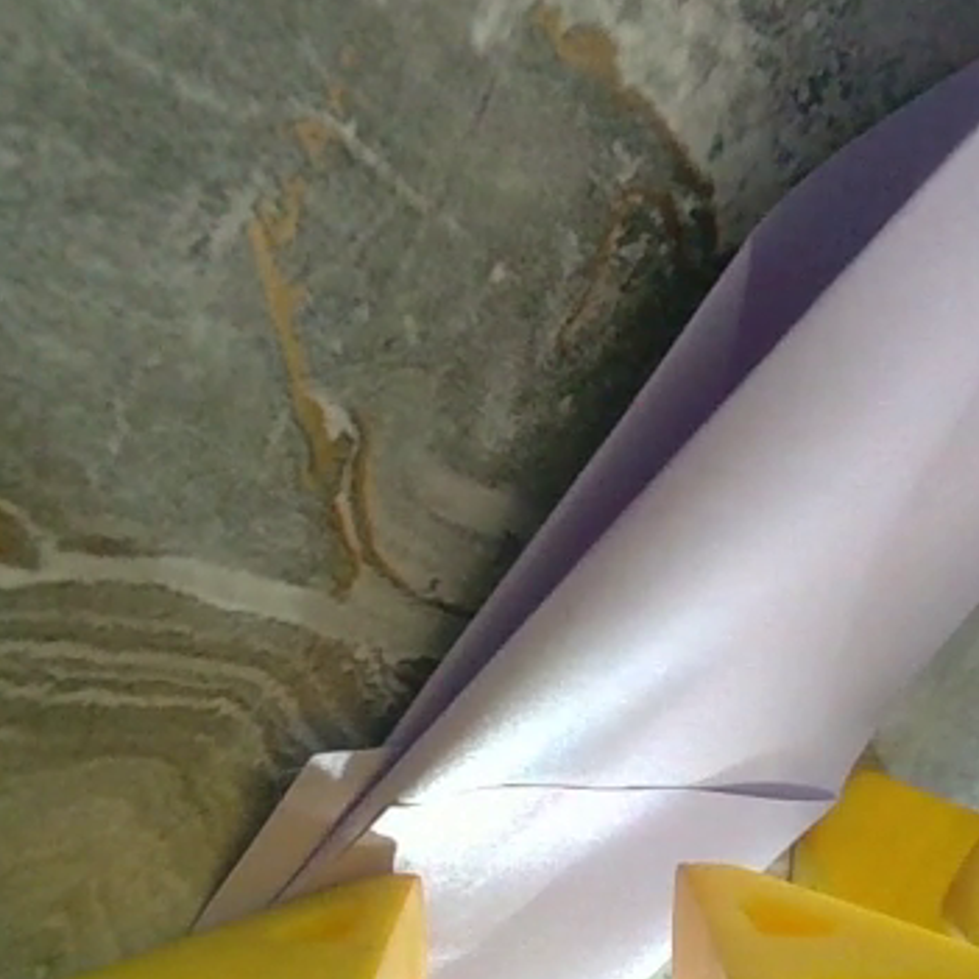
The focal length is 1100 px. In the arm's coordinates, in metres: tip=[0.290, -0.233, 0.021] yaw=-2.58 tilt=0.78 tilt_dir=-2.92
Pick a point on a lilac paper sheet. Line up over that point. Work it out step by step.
Lilac paper sheet: at (804, 511)
Where the gripper would land: (492, 879)
Gap right in the picture ~ 0.034 m
Gap up in the picture ~ 0.024 m
Picture right, in the arm's axes = (cos(yaw), sin(yaw)) = (cos(-2.58), sin(-2.58)) = (-0.846, -0.533)
Picture up, in the arm's axes = (-sin(yaw), cos(yaw)) = (0.533, -0.846)
Move = gap right * picture right + gap up * picture up = 0.034 * (-0.846, -0.533) + 0.024 * (0.533, -0.846) = (-0.016, -0.038) m
Target = tip + move = (0.290, -0.233) + (-0.016, -0.038) = (0.274, -0.271) m
Length of the move = sqrt((-0.016)**2 + (-0.038)**2) = 0.041 m
Lined up before the move (within 0.02 m)? 0.041 >= 0.02, so no
